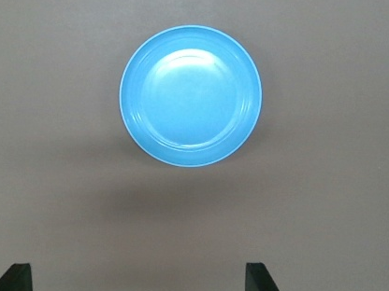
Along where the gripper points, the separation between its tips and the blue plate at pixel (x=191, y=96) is 36.8 cm.
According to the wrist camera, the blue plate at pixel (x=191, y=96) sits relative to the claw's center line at 8.5 cm up.
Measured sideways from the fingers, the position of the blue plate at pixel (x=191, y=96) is 5.0 cm to the right.
